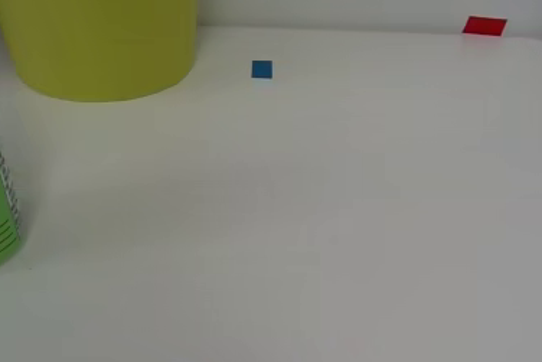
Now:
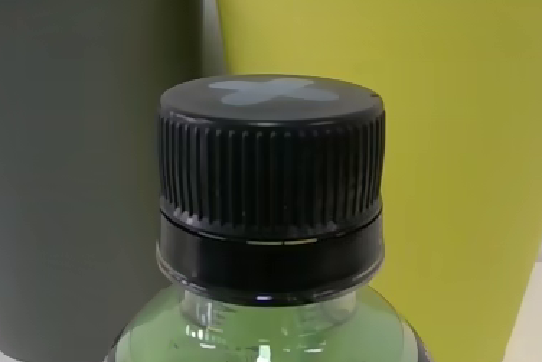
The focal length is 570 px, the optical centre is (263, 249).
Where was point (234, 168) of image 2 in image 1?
out of view
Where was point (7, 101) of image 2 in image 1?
out of view
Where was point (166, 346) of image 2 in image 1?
out of view
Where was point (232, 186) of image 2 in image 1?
out of view
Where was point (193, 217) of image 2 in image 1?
out of view
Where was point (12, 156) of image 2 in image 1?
out of view
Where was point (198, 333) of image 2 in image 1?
out of view
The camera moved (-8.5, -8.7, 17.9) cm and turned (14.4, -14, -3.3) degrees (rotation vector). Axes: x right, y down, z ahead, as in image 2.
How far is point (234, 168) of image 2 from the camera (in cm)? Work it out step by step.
In image 1: out of view, so can't triangulate
Depth ≈ 7.5 cm
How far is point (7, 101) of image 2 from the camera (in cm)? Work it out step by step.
In image 1: out of view, so can't triangulate
Depth ≈ 26.5 cm
